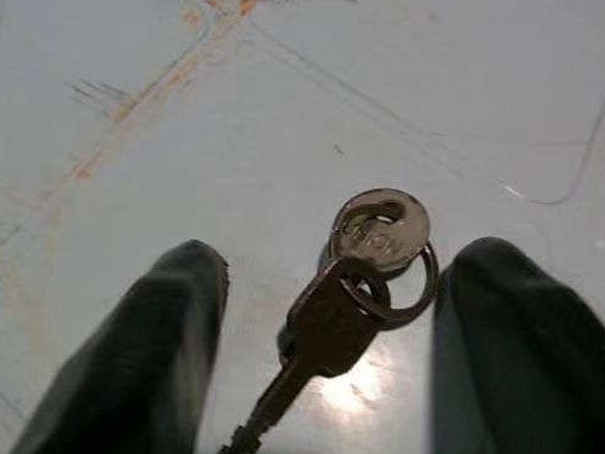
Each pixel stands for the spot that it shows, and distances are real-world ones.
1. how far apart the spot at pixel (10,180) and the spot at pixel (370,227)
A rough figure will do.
Around 3 in.
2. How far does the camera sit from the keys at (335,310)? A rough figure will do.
Around 4 in.
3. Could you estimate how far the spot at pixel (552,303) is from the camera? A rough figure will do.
Around 3 in.
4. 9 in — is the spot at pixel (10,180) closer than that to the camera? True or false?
True.
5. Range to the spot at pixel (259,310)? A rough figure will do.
Around 4 in.
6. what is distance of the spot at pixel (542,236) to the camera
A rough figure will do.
Around 4 in.
